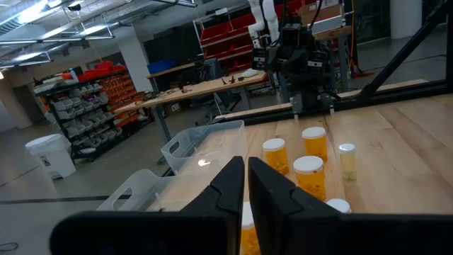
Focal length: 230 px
The TCP must translate sideways to align with the white cap at 307,165, by 114 mm to the right.
Projected onto the approach axis, the distance from the fingertips to the white cap at 307,165 comes to 222 mm.
